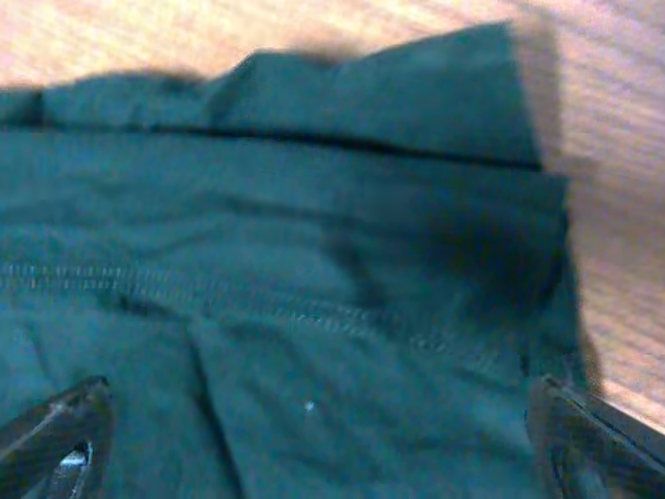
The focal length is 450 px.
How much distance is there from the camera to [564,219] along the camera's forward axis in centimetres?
17.1

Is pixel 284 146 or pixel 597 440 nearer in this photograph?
pixel 597 440

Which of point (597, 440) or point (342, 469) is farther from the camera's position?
point (342, 469)

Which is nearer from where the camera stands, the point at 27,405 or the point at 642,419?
the point at 642,419

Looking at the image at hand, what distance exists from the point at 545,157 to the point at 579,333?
0.069 meters

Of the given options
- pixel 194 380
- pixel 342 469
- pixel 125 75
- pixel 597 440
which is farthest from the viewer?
pixel 125 75

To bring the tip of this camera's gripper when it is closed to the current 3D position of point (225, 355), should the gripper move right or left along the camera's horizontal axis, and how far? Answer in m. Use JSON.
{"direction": "left", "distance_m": 0.046}

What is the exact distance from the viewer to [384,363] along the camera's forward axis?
0.607 ft

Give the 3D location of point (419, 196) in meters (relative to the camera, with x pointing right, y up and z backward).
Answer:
(0.035, 0.022, -0.185)

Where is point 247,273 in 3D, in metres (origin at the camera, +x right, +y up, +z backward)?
(-0.039, -0.011, -0.202)

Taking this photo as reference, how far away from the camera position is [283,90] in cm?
20.1

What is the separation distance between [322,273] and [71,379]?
14.9 centimetres

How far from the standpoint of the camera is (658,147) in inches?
6.67

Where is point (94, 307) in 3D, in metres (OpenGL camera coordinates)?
(-0.121, -0.029, -0.224)

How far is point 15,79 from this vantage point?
0.257m

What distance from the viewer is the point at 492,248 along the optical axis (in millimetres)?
177

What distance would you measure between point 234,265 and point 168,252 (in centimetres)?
3.7

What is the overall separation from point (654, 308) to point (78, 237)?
25.8cm

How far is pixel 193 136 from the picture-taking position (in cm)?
21.4

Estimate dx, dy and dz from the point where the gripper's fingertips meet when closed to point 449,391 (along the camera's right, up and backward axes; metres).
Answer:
(0.050, -0.021, -0.083)

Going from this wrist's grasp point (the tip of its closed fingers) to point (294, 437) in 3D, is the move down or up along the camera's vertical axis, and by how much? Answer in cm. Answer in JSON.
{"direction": "down", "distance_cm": 4.6}

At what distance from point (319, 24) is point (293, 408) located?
0.175 meters

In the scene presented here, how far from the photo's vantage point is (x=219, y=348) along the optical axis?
0.675 ft

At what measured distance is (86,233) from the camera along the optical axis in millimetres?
228

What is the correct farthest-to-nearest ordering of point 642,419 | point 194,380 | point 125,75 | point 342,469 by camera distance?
point 125,75 > point 194,380 > point 342,469 > point 642,419

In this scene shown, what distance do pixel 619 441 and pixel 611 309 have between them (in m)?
0.116

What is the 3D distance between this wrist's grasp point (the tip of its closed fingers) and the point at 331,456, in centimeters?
10.7
